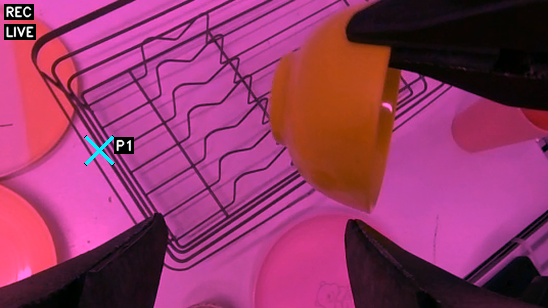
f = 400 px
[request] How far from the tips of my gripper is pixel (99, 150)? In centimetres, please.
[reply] The distance from the fingertips to pixel (99, 150) is 36.8 centimetres.
